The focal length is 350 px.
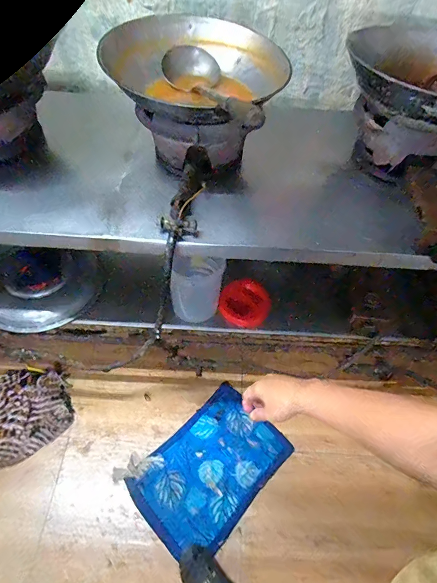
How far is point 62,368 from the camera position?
138.4 centimetres

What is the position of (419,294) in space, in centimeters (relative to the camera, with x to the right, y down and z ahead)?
(58.7, 0.8, 102.8)

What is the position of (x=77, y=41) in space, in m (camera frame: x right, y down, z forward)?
(-0.467, -0.825, 1.165)

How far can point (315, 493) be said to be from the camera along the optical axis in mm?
1218

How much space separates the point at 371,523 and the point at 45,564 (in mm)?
1029

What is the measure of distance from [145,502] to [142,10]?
1562 mm

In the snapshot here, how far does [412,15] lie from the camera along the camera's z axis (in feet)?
3.585

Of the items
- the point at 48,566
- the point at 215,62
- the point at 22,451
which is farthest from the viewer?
the point at 22,451

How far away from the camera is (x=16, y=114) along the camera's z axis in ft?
3.045

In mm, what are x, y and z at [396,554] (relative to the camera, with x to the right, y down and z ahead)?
(561, 828, 1111)

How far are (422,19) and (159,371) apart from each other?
151.0 cm

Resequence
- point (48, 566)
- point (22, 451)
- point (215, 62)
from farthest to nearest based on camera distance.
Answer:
point (22, 451) → point (48, 566) → point (215, 62)

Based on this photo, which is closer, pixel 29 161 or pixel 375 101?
pixel 375 101

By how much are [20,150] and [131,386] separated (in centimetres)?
88.8

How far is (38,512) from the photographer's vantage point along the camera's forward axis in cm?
111.1

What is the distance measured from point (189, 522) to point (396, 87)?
51.49 inches

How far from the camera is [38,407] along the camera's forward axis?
1300 millimetres

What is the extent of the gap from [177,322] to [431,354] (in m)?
0.817

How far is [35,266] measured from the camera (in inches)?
44.06

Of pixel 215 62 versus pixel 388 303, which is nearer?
pixel 215 62

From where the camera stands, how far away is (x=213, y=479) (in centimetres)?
118.9

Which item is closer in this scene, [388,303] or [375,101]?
[375,101]

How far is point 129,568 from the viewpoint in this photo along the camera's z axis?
105.7 cm
